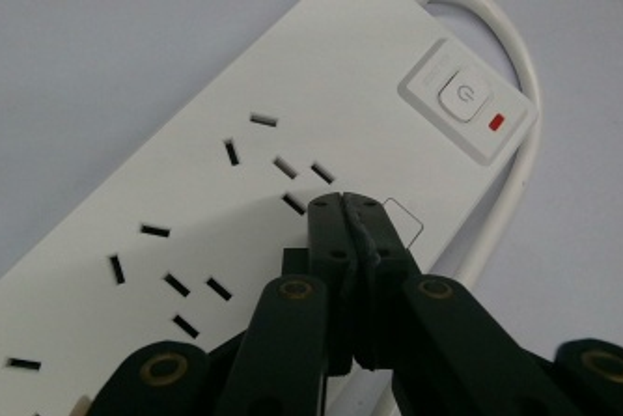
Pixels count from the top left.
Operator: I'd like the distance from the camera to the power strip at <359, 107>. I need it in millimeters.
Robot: 124 mm
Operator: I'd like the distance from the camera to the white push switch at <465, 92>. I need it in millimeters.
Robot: 128 mm
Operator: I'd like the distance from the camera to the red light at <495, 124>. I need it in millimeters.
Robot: 129 mm
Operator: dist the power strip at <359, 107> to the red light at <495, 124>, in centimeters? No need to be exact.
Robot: 4 cm
